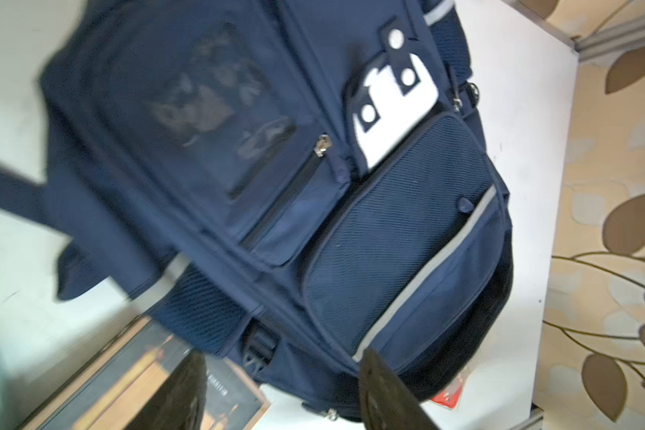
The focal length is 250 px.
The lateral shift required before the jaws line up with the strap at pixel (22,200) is 184 mm to the left.
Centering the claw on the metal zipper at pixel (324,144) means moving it 34 mm to the right and 47 mm up.
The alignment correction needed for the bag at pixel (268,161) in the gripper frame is 10 mm to the left and 39 mm up.
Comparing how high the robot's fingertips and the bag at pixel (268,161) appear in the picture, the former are lower.
